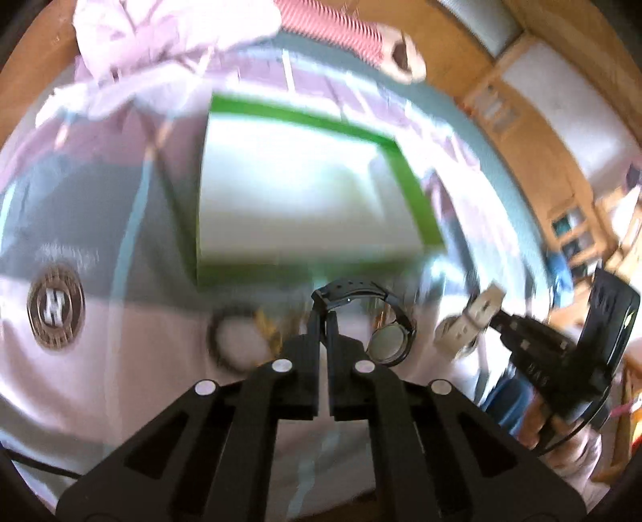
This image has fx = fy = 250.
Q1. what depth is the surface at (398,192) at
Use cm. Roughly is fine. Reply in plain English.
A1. It's roughly 35 cm from the lens.

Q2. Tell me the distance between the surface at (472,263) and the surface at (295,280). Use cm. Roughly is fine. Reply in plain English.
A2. Around 33 cm, point to point.

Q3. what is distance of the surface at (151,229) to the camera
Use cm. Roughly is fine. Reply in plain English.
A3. Maybe 20 cm.

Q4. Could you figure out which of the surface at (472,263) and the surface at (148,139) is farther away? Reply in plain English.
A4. The surface at (472,263) is more distant.

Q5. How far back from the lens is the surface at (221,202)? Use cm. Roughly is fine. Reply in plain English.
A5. Somewhere near 25 cm.

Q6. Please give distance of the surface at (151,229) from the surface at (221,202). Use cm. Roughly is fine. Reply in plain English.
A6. About 8 cm apart.

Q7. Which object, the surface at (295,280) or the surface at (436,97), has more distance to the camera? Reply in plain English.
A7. That's the surface at (436,97).

